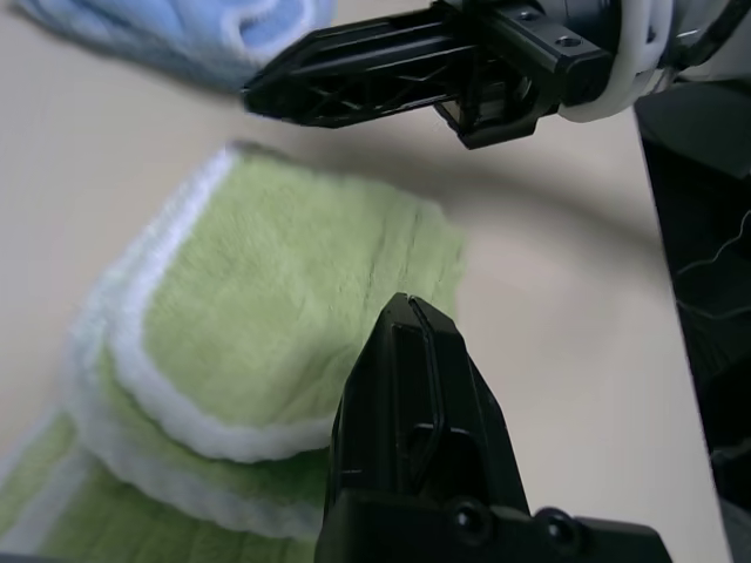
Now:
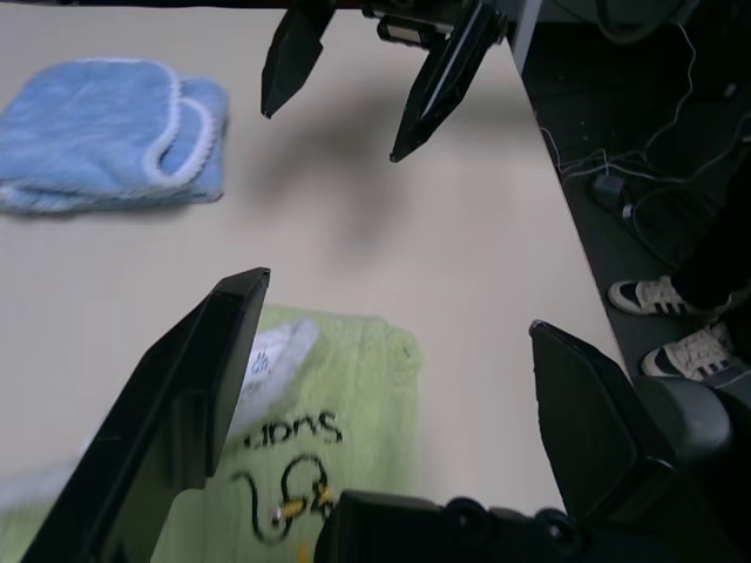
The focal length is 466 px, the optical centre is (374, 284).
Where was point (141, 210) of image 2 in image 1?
[193, 83]
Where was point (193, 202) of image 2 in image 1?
hidden
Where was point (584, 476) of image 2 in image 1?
on the gripper
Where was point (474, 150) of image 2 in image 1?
[582, 172]
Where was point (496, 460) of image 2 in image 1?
hidden
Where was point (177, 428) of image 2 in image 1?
on the gripper
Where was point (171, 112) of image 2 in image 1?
out of view
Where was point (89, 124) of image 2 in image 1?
out of view
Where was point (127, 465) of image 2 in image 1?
on the gripper
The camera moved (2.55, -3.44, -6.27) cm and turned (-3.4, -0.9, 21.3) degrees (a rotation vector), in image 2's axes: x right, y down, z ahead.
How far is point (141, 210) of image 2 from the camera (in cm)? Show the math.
Same point in image 1: (193, 83)
Lens distortion: small
Without the rotation = (193, 83) rotated by (3.4, 0.9, -21.3) degrees = (131, 132)
Disparity in y = 132 - 210 = -78 px
Pixels from centre = 132 - 284 = -152 px
Depth = (focal length * move down - pixels from centre * move ahead) / disparity = (466 * (-3.44) - (-152) * (-6.27)) / (-78) = (-1603.04 - 953.04) / (-78) = -2556.08 / (-78) = 32.8 cm
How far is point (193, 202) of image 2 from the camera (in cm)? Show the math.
Same point in image 1: hidden, so can't triangulate
Depth ≈ 33.0 cm
